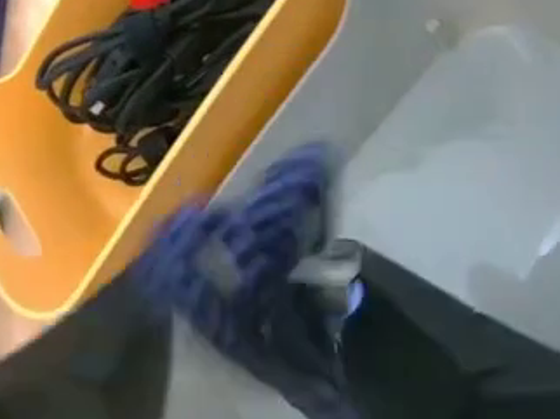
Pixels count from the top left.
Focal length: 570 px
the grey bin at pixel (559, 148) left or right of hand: Right
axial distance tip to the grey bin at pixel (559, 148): 67 millimeters
